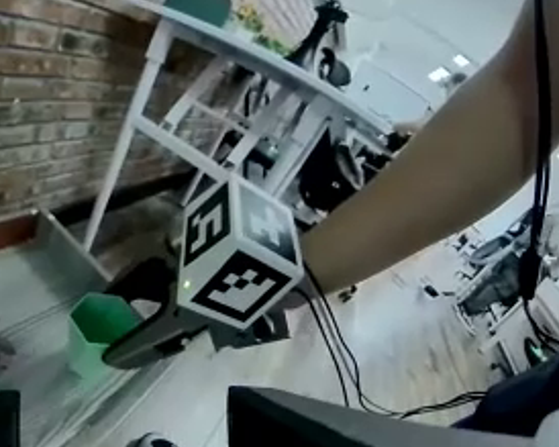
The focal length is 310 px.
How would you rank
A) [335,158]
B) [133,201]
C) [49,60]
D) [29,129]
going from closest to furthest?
[49,60] → [29,129] → [133,201] → [335,158]

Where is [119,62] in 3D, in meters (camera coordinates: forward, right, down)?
(0.706, -0.389, -0.451)

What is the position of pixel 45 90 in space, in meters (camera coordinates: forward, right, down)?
(0.525, -0.488, -0.319)

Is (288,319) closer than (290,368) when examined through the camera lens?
No

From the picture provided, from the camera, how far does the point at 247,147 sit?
673 mm

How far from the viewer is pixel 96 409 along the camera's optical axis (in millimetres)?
285

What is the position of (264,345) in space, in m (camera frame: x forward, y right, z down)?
(1.137, -0.035, 0.447)

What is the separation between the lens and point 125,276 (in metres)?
0.294

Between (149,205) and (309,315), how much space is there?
91.5 centimetres

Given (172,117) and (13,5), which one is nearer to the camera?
(13,5)

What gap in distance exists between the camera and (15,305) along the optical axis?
29.1 centimetres

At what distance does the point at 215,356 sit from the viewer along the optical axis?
93.5cm

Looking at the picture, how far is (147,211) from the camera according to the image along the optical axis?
1302 mm

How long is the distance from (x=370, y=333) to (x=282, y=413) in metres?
1.870

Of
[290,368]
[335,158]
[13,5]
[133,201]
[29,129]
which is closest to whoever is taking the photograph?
[13,5]

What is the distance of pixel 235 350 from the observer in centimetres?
101.8

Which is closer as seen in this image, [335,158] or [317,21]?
[317,21]

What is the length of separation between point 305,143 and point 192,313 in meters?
0.461

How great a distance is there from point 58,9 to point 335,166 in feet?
4.858

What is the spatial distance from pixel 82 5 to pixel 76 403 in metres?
0.753

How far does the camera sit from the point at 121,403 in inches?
23.88

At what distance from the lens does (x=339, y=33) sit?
114.20 inches

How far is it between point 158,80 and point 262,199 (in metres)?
0.907
